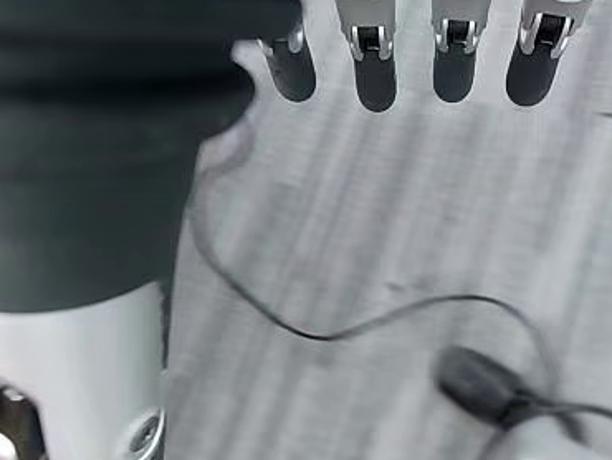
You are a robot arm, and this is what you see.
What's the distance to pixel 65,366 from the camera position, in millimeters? 72 mm
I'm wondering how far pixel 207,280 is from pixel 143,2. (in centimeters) 69.1 cm
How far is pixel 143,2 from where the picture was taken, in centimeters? 5.1 cm
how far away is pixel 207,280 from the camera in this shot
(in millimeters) 726 mm
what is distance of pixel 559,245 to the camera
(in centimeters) 60.6 cm
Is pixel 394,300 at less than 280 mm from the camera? no
